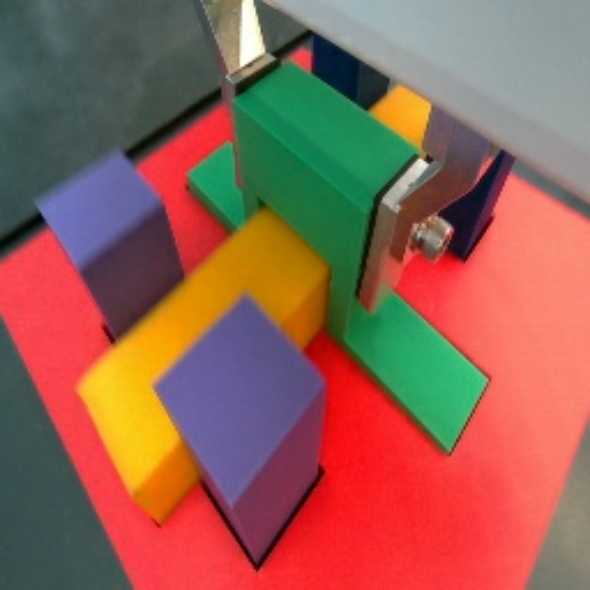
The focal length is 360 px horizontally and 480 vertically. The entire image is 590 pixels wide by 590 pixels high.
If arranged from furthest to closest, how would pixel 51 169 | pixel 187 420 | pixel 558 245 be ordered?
pixel 51 169 → pixel 558 245 → pixel 187 420

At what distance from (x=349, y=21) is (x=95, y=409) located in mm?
109

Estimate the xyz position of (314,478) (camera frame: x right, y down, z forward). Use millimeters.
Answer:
(9, 47, 125)

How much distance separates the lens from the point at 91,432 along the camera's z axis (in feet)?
0.451

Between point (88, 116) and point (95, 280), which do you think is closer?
point (95, 280)

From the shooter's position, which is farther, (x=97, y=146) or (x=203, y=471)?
(x=97, y=146)

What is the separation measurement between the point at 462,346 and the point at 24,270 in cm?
20.6

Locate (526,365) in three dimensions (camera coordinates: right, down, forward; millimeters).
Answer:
(98, 21, 147)

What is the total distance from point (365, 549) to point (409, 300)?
8.2cm

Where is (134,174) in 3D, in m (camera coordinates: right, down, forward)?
(-0.052, -0.031, 0.121)

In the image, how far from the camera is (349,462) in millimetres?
131

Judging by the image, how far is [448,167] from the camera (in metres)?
0.092

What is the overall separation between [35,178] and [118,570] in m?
0.217

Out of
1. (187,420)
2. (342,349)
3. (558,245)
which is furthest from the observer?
(558,245)

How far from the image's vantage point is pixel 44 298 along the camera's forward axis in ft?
0.550

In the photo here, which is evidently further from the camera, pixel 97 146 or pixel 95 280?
pixel 97 146

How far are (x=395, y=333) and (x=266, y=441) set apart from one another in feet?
0.283

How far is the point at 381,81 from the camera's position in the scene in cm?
18.9

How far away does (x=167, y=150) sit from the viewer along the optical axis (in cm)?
21.7

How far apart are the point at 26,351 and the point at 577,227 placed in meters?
0.266

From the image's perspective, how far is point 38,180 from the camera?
10.40 inches

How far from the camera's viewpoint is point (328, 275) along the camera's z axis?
0.134 metres

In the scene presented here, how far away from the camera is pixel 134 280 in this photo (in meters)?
0.121
